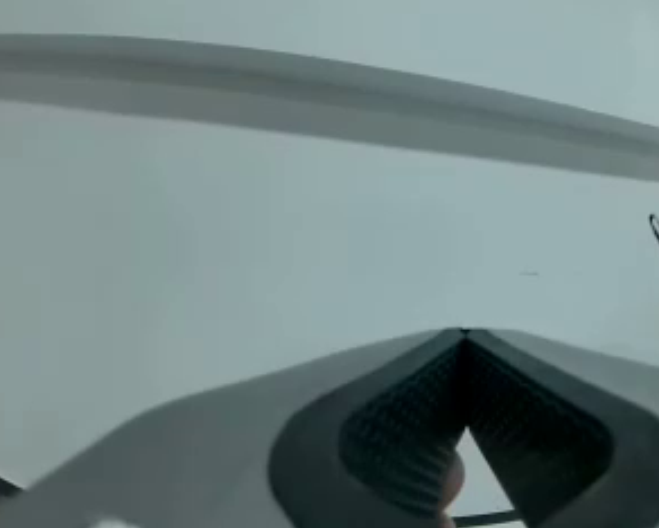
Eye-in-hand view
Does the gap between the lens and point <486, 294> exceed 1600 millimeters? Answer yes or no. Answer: No
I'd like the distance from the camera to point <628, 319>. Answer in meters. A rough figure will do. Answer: I'd say 0.87 meters.
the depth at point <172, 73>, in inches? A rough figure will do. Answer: Close to 34 inches.
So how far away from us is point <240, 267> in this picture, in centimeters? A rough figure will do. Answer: I'd say 90 centimeters.
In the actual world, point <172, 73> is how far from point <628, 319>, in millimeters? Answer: Just about 1577 millimeters.
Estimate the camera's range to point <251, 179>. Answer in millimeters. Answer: The camera is 874 millimeters from point <251, 179>.
